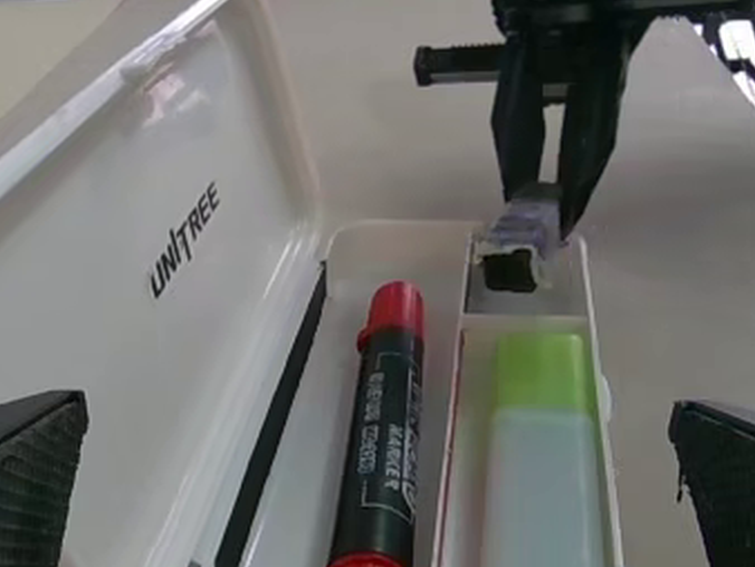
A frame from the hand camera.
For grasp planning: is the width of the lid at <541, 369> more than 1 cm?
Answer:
Yes
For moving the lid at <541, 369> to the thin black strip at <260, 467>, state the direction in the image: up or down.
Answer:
Down
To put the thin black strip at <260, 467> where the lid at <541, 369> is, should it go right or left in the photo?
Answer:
Right
